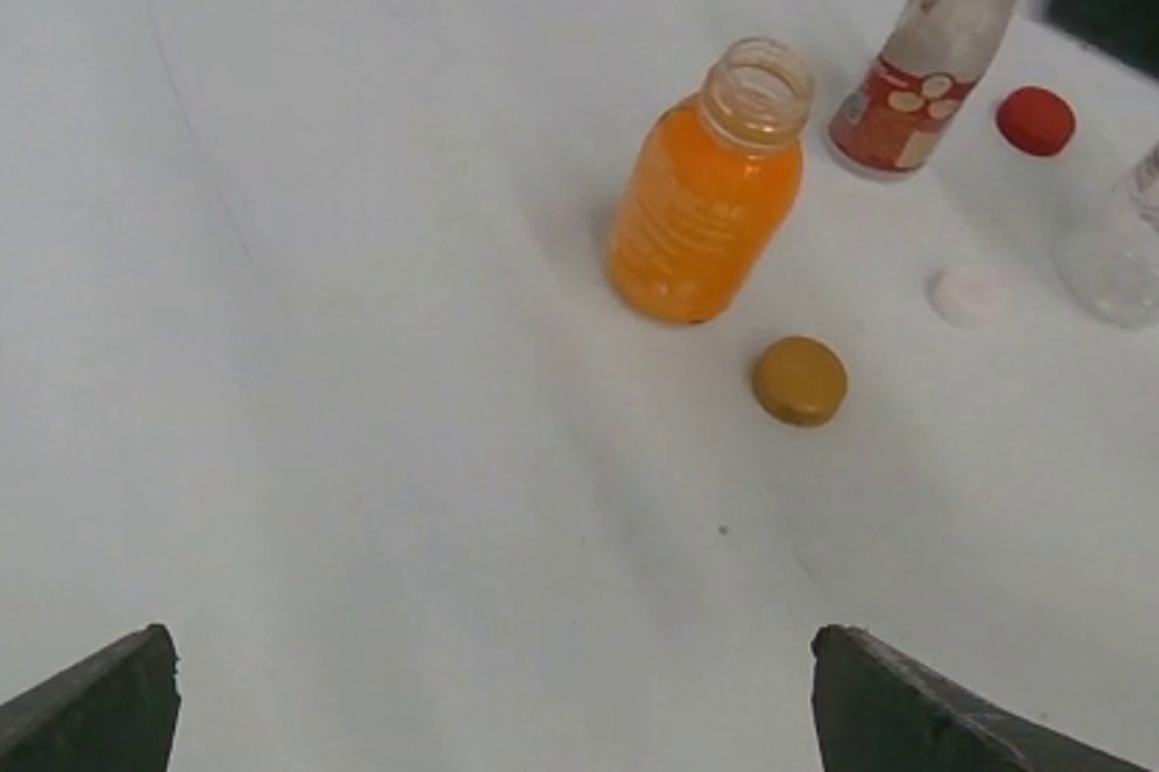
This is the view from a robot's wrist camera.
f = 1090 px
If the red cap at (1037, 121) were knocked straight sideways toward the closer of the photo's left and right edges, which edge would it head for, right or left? Right
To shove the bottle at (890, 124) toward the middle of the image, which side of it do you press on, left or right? Right
